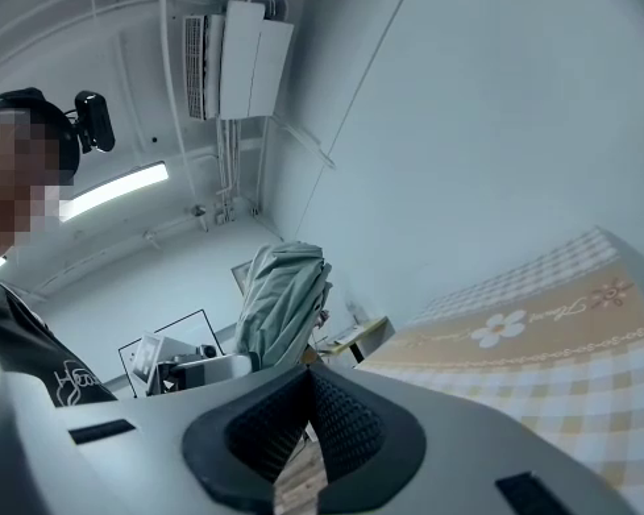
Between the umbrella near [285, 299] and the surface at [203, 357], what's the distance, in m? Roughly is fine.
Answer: Estimated: 0.15 metres.
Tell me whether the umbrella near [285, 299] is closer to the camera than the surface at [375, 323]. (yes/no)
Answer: yes
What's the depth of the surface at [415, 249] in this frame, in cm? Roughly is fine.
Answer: 118 centimetres from the camera.
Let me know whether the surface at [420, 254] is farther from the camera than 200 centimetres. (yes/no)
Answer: no
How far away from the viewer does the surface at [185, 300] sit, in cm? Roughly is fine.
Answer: That's 192 centimetres.
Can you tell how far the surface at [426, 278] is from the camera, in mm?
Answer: The camera is 1193 millimetres from the surface at [426, 278].
